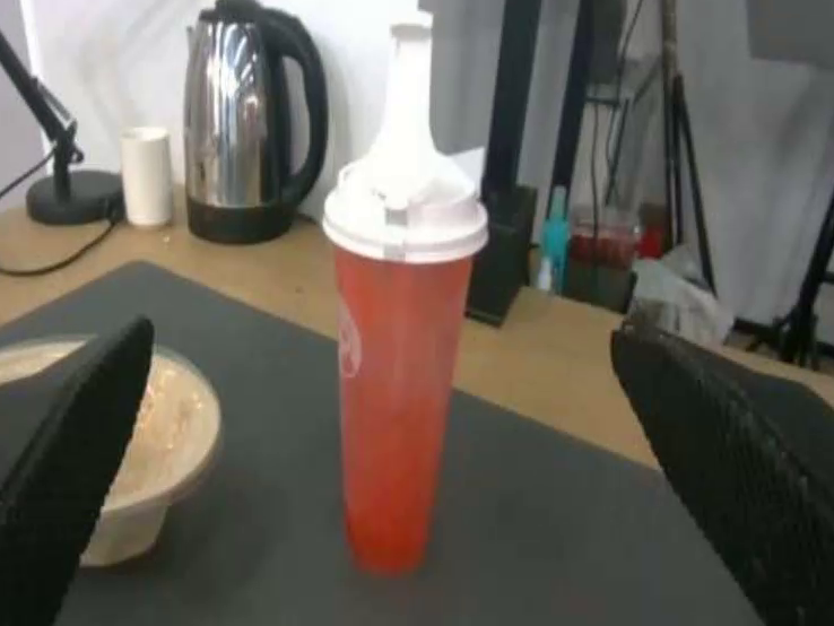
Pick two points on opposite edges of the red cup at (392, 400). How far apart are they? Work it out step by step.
Real size ≈ 16.8 cm
Edges: (379, 572), (403, 262)
Size in the image = sqrt((403 - 379)^2 + (572 - 262)^2) = 311 px
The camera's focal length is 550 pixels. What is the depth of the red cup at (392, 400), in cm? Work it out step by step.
Depth = focal length * real size / size in the image = 550 * 16.8 / 311 = 29.7 cm
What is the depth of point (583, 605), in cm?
34.5
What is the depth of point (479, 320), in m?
0.625
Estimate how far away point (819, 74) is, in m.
2.049
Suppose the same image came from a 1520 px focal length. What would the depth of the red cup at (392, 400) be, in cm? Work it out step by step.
Depth = focal length * real size / size in the image = 1520 * 16.8 / 311 = 82.1 cm
